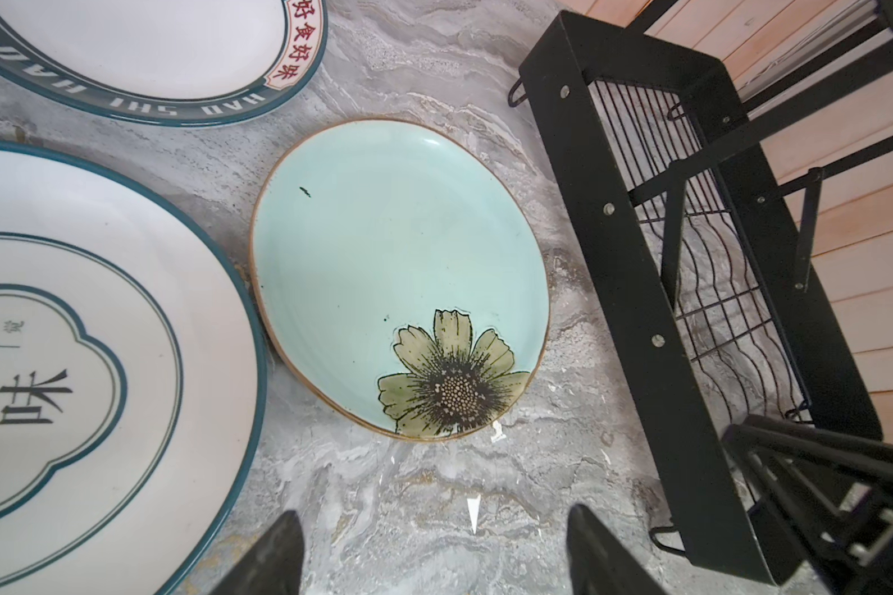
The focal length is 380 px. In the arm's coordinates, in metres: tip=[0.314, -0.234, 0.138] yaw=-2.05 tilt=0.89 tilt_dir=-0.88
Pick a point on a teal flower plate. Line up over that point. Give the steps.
Teal flower plate: pixel (402, 258)
Going straight down, the gripper lands at: (326, 491)
Offset right in the picture ≈ 0.037 m
Offset up in the picture ≈ 0.133 m
Picture right, in the arm's axes = (cos(yaw), sin(yaw)) = (cos(-2.05), sin(-2.05)) = (-0.461, -0.887)
Picture up, in the arm's axes = (-sin(yaw), cos(yaw)) = (0.887, -0.461)
Move = offset right × picture right + offset up × picture up = 0.037 × (-0.461, -0.887) + 0.133 × (0.887, -0.461) = (0.101, -0.094) m
New position = tip + move = (0.314, -0.234) + (0.101, -0.094) = (0.415, -0.328) m
Distance to move = √(0.101² + (-0.094)²) = 0.138 m
Lined up before moving (within 0.02 m)? 0.138 ≥ 0.02, so no
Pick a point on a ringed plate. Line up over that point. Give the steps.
Ringed plate: pixel (53, 374)
Going straight down, the gripper lands at: (326, 491)
Offset right in the picture ≈ -0.121 m
Offset up in the picture ≈ 0.049 m
Picture right, in the arm's axes = (cos(yaw), sin(yaw)) = (cos(-2.05), sin(-2.05)) = (-0.461, -0.887)
Picture up, in the arm's axes = (-sin(yaw), cos(yaw)) = (0.887, -0.461)
Move = offset right × picture right + offset up × picture up = -0.121 × (-0.461, -0.887) + 0.049 × (0.887, -0.461) = (0.099, 0.085) m
New position = tip + move = (0.314, -0.234) + (0.099, 0.085) = (0.413, -0.149) m
Distance to move = √(0.099² + 0.085²) = 0.130 m
Lined up before moving (within 0.02 m)? 0.130 ≥ 0.02, so no
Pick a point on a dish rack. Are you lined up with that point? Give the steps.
Dish rack: pixel (629, 269)
Going straight down, the gripper lands at: (326, 491)
Offset right in the picture ≈ 0.193 m
Offset up in the picture ≈ 0.134 m
Picture right, in the arm's axes = (cos(yaw), sin(yaw)) = (cos(-2.05), sin(-2.05)) = (-0.461, -0.887)
Picture up, in the arm's axes = (-sin(yaw), cos(yaw)) = (0.887, -0.461)
Move = offset right × picture right + offset up × picture up = 0.193 × (-0.461, -0.887) + 0.134 × (0.887, -0.461) = (0.030, -0.233) m
New position = tip + move = (0.314, -0.234) + (0.030, -0.233) = (0.344, -0.467) m
Distance to move = √(0.030² + (-0.233)²) = 0.235 m
Lined up (within 0.02 m)? 0.235 ≥ 0.02, so no
